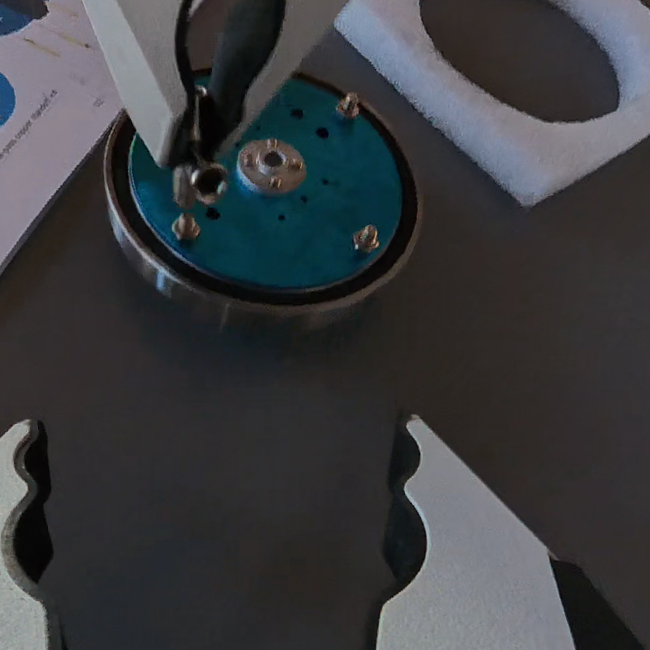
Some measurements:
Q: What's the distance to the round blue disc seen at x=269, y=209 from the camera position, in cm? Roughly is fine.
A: 18
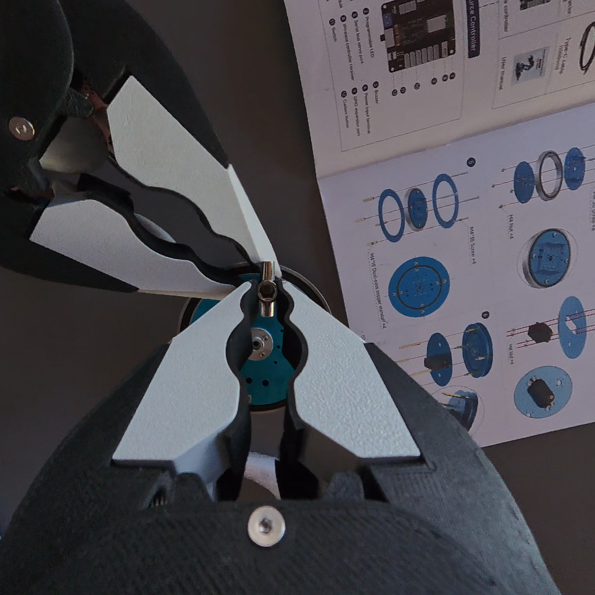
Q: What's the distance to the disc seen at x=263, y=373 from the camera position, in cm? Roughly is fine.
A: 18
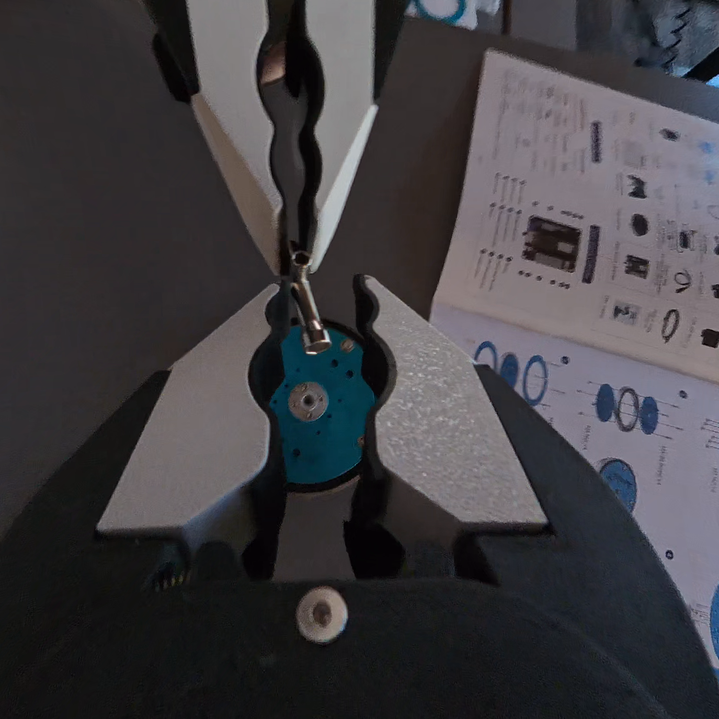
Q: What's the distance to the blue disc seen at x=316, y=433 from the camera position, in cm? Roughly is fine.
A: 22
